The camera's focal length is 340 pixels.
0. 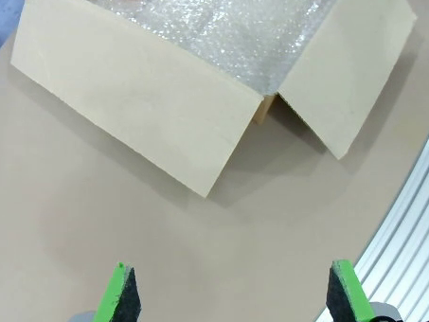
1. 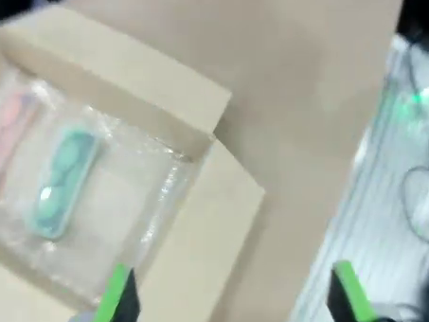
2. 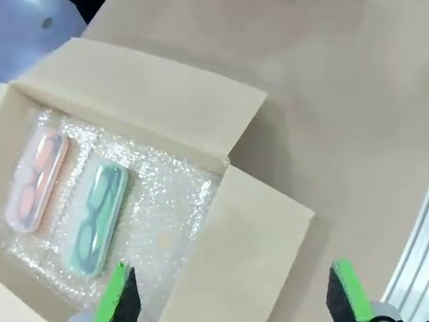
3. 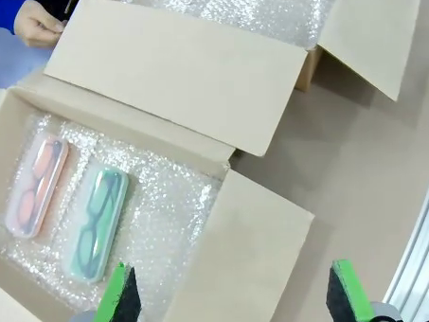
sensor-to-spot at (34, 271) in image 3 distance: 0.461m
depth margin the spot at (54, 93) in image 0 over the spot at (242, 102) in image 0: 0.084m
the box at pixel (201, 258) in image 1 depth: 0.394m
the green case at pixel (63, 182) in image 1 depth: 0.450m
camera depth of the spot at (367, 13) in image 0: 0.340m
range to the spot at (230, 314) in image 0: 0.383m
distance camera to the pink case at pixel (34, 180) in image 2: 0.499m
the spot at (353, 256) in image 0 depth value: 0.387m
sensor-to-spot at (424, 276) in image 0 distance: 0.510m
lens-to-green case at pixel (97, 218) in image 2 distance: 0.454m
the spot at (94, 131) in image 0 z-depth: 0.422m
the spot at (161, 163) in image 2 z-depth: 0.464m
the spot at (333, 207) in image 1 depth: 0.540m
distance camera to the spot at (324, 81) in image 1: 0.617m
